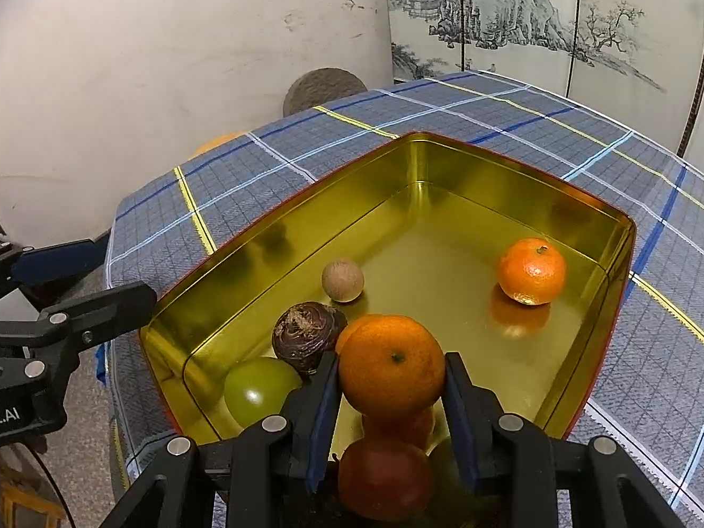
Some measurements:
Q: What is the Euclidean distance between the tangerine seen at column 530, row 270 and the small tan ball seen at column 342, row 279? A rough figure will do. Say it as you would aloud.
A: one hundred two millimetres
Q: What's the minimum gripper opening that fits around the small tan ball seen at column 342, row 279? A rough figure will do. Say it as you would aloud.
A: twenty-four millimetres
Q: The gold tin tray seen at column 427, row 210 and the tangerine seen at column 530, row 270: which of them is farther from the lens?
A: the gold tin tray
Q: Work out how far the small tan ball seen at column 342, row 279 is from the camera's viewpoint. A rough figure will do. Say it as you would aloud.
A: one hundred seventy-six millimetres
